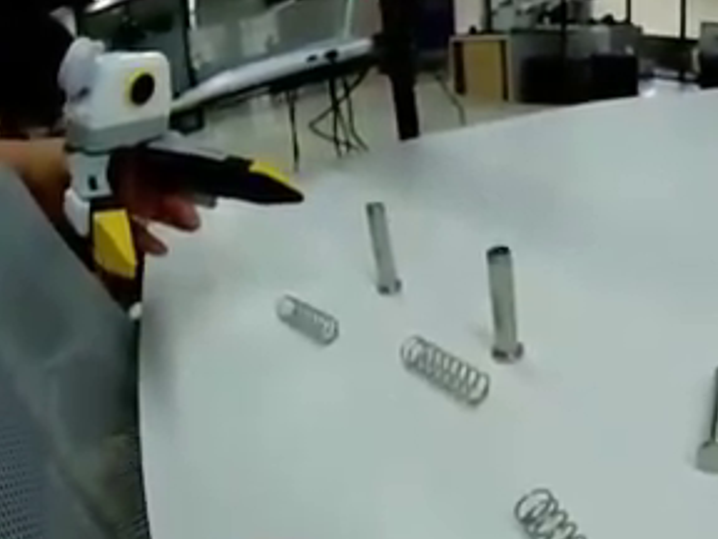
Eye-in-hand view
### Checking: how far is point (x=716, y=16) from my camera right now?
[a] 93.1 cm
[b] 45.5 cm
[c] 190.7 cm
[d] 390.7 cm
d

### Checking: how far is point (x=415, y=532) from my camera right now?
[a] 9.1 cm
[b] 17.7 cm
b

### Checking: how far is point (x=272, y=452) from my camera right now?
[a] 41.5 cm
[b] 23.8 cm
b

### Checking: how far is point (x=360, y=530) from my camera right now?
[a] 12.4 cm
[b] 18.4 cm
b

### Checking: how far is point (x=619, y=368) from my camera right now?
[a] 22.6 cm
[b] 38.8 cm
a

